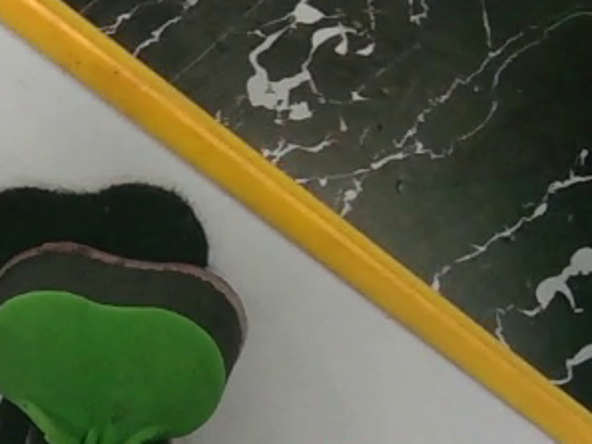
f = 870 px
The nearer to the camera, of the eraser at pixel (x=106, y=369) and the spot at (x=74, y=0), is the eraser at pixel (x=106, y=369).
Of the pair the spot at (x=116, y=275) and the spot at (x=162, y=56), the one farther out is the spot at (x=162, y=56).
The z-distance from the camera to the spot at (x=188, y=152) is 124 mm.
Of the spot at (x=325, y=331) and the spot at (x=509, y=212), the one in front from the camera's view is the spot at (x=325, y=331).
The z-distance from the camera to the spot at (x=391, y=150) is 317 mm.
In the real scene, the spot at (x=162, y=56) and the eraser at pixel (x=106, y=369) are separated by 215 mm, point to point.
